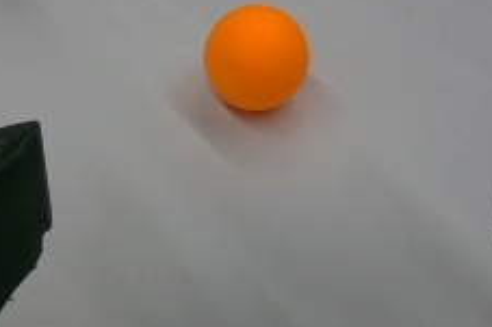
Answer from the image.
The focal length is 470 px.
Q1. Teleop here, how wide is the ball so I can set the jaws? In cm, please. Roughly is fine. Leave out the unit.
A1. 4

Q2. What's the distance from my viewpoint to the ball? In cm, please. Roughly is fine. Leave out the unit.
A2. 16

